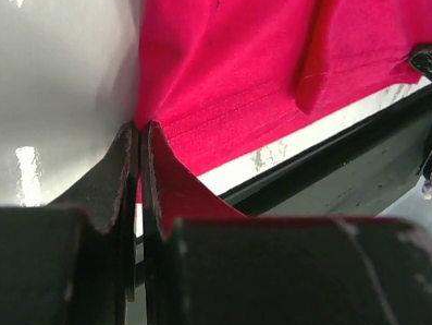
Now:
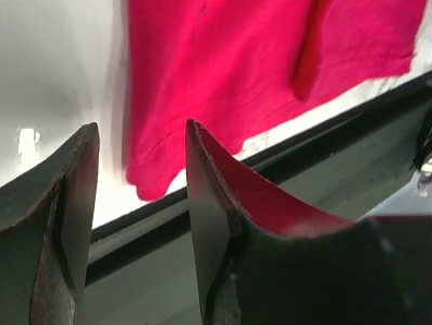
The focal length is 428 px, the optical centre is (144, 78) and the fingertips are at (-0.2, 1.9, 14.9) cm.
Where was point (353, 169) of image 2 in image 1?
[363, 176]
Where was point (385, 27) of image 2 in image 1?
[399, 32]
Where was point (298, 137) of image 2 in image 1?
[315, 146]
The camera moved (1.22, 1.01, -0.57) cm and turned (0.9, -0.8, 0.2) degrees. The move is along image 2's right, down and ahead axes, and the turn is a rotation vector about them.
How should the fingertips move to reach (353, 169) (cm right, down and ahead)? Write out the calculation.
Same point in image 1: (363, 176)
Lens distortion: small
Corrected for the turn = (363, 176) rotated by (-0.9, 0.8, -0.2) degrees = (372, 183)
Disparity in x = 372 - 353 = 19 px
Pixels from centre = 372 - 144 = 228 px
Depth = (focal length * move right - pixels from centre * move ahead) / disparity = (428 * 1.22 - 228 * (-0.57)) / 19 = (522.16 - (-129.96)) / 19 = 652.12 / 19 = 34.3 cm
Right of the camera ≈ 16.9 cm
Down from the camera ≈ 7.4 cm
From the fingertips = (right, down, depth) - fingertips = (16.9, 7.4, 34.3) - (-0.2, 1.9, 14.9) = (17.1, 5.5, 19.4) cm
Between the fingers? no
